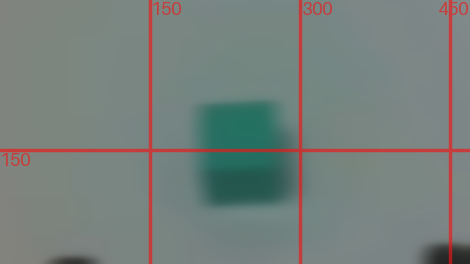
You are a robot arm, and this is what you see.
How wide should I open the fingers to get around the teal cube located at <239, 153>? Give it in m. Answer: approx. 0.045 m
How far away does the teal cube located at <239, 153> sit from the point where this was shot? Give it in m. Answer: approx. 0.339 m
